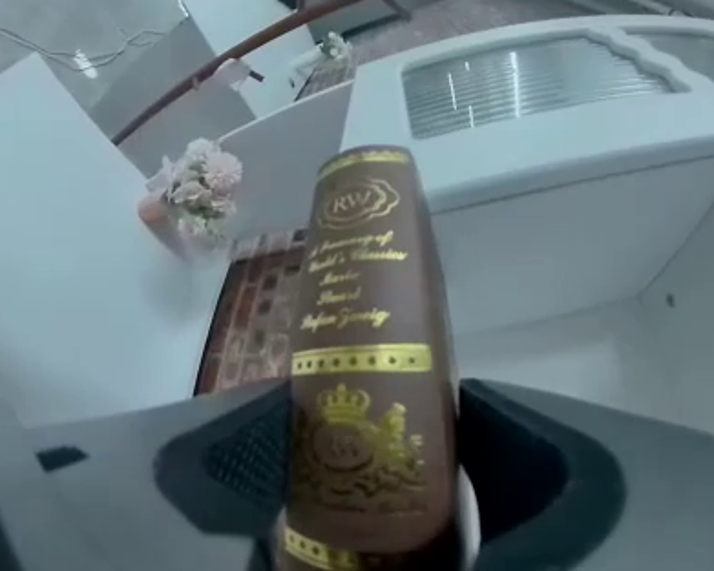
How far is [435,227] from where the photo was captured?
16.7 centimetres

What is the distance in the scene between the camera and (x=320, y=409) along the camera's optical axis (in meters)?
0.081

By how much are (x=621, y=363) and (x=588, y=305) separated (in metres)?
0.083

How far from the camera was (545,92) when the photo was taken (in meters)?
0.154

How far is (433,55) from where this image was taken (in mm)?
246

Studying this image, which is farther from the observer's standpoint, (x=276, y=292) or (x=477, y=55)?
(x=276, y=292)

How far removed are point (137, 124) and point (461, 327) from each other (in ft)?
3.400

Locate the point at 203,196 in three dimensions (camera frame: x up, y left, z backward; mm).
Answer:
(127, 232, -371)

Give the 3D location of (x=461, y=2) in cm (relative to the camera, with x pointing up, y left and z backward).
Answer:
(209.7, -75.7, -131.7)

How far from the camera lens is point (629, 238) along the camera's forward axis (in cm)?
15.7

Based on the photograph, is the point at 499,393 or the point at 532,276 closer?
the point at 499,393

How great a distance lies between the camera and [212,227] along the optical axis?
1.331ft

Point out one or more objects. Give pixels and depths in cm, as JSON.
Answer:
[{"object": "book", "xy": [362, 365], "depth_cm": 8.3}]

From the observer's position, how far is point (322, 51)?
1.094 metres

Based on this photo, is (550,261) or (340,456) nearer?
(340,456)

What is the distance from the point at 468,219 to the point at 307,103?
0.333 meters

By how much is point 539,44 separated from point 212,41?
1025mm

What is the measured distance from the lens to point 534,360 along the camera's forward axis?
29.3 cm
